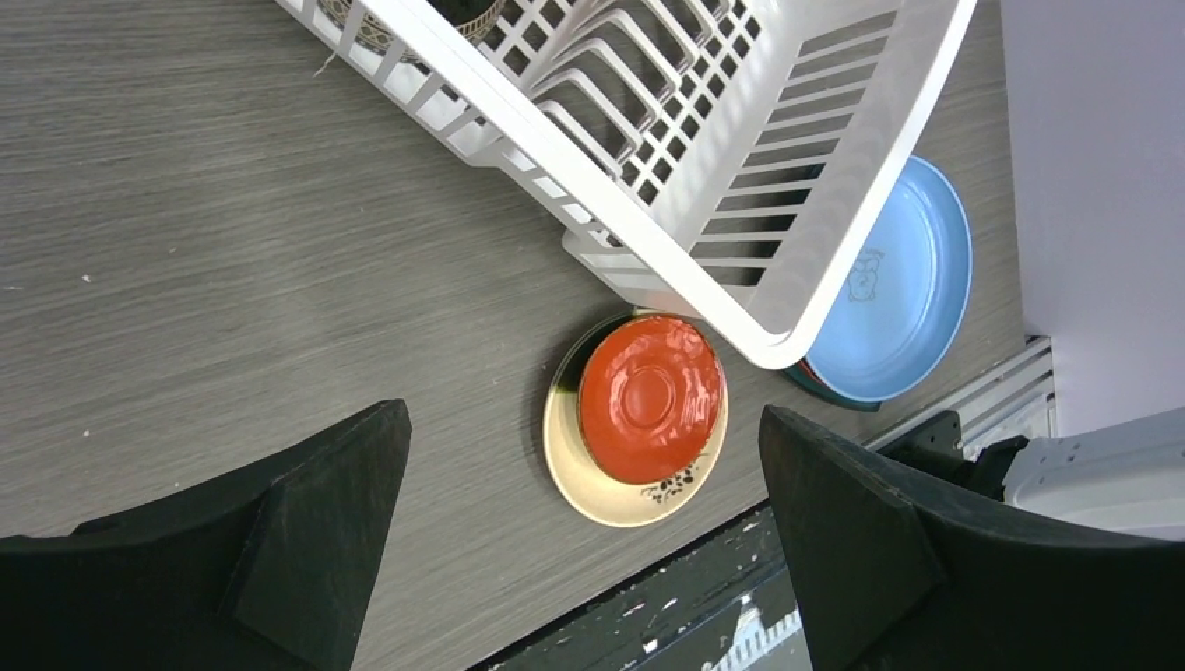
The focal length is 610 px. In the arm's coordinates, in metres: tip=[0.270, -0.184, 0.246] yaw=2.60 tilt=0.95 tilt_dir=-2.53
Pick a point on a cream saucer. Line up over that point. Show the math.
Cream saucer: pixel (619, 503)
Going straight down, the gripper lands at: (391, 357)
Gap right in the image ≈ 0.151 m
Gap up in the image ≈ -0.107 m
Image right, in the arm's axes = (cos(yaw), sin(yaw)) = (cos(2.60), sin(2.60)) = (-0.857, 0.516)
Image up, in the arm's axes = (-sin(yaw), cos(yaw)) = (-0.516, -0.857)
Move = gap right × image right + gap up × image up = 0.151 × (-0.857, 0.516) + (-0.107) × (-0.516, -0.857) = (-0.074, 0.170) m
Goal = tip + move = (0.270, -0.184) + (-0.074, 0.170) = (0.196, -0.014) m
Length of the move = √((-0.074)² + 0.170²) = 0.185 m
Lined up already (within 0.02 m)? 0.185 ≥ 0.02, so no
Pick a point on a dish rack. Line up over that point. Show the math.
Dish rack: pixel (702, 125)
Going straight down, the gripper lands at: (391, 357)
Gap right in the image ≈ 0.214 m
Gap up in the image ≈ 0.162 m
Image right, in the arm's axes = (cos(yaw), sin(yaw)) = (cos(2.60), sin(2.60)) = (-0.857, 0.516)
Image up, in the arm's axes = (-sin(yaw), cos(yaw)) = (-0.516, -0.857)
Move = gap right × image right + gap up × image up = 0.214 × (-0.857, 0.516) + 0.162 × (-0.516, -0.857) = (-0.267, -0.028) m
Goal = tip + move = (0.270, -0.184) + (-0.267, -0.028) = (0.003, -0.212) m
Length of the move = √((-0.267)² + (-0.028)²) = 0.268 m
Lined up already (within 0.02 m)? 0.268 ≥ 0.02, so no
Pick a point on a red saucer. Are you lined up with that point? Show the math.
Red saucer: pixel (651, 380)
Going straight down, the gripper lands at: (391, 357)
Gap right in the image ≈ 0.170 m
Gap up in the image ≈ -0.021 m
Image right, in the arm's axes = (cos(yaw), sin(yaw)) = (cos(2.60), sin(2.60)) = (-0.857, 0.516)
Image up, in the arm's axes = (-sin(yaw), cos(yaw)) = (-0.516, -0.857)
Move = gap right × image right + gap up × image up = 0.170 × (-0.857, 0.516) + (-0.021) × (-0.516, -0.857) = (-0.135, 0.106) m
Goal = tip + move = (0.270, -0.184) + (-0.135, 0.106) = (0.135, -0.078) m
Length of the move = √((-0.135)² + 0.106²) = 0.172 m
Lined up (within 0.02 m)? 0.172 ≥ 0.02, so no
